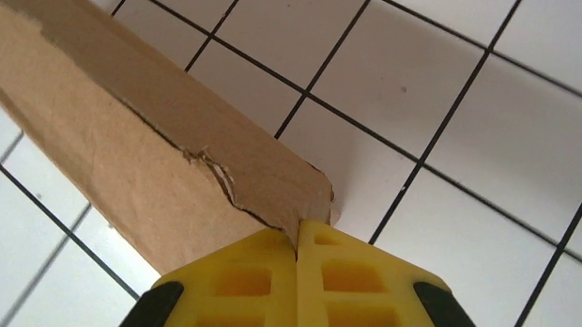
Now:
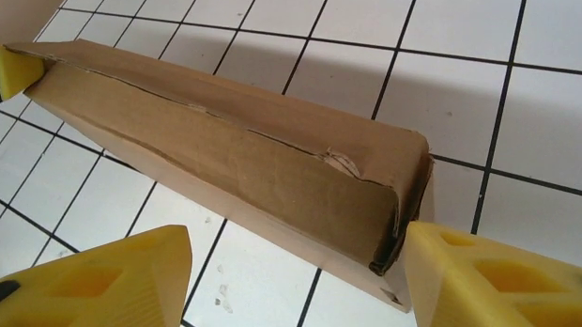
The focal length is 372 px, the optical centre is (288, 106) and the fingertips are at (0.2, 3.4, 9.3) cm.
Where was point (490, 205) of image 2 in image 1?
[408, 200]
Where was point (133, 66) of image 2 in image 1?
out of view
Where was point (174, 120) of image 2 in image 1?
[31, 51]
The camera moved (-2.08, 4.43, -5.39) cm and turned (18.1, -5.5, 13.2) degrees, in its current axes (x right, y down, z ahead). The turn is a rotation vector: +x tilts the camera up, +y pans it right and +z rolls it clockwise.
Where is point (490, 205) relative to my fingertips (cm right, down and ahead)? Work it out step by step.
Match in image 1: (408, 200)
Lens distortion: small
Without the rotation = (408, 200) rotated by (-18.1, 5.5, -13.2) degrees = (505, 305)
Disparity in y = 305 - 205 = 100 px
Pixels from centre = 305 - 106 = 199 px
Depth = (focal length * move down - pixels from centre * move ahead) / disparity = (372 * 4.43 - 199 * (-5.39)) / 100 = (1647.96 - (-1072.61)) / 100 = 2720.57 / 100 = 27.2 cm
Right of the camera = (x - centre x) * depth / focal length = (490 - 288) * 27.2 / 372 = 14.8 cm
Down from the camera = (y - centre y) * depth / focal length = (205 - 106) * 27.2 / 372 = 7.2 cm
Offset = (right, down, depth) - fingertips = (14.8, 7.2, 27.2) - (0.2, 3.4, 9.3) = (14.6, 3.8, 17.9) cm
Is that point where the fingertips would close? no
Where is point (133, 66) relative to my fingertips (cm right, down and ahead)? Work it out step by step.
Match in image 1: out of view, so can't triangulate
Depth ≈ 23.8 cm
Right of the camera = (x - centre x) * depth / focal length = (133 - 288) * 23.8 / 372 = -9.9 cm
Down from the camera = (y - centre y) * depth / focal length = (66 - 106) * 23.8 / 372 = -2.6 cm
Offset = (right, down, depth) - fingertips = (-9.9, -2.6, 23.8) - (0.2, 3.4, 9.3) = (-10.1, -6.0, 14.5) cm
Is that point where the fingertips would close? no
